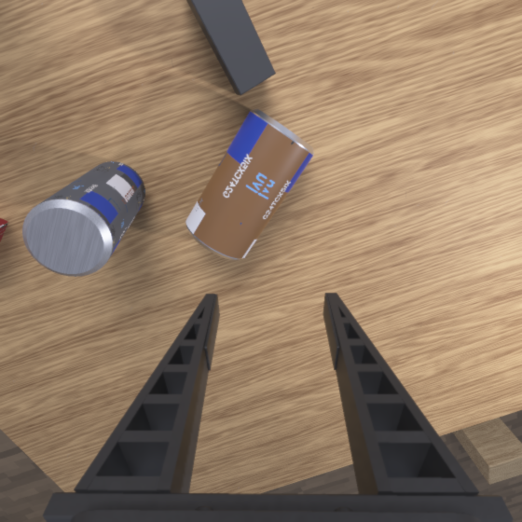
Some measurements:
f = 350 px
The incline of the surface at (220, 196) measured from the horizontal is 41 deg.
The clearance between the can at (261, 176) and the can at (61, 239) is 4.3 centimetres.
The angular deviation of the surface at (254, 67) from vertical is 90 deg.
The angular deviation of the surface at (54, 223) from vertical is 90 deg.
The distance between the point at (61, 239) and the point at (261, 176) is 15.2 centimetres.
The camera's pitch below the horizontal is 63 deg.
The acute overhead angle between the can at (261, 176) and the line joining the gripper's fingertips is 55 deg.
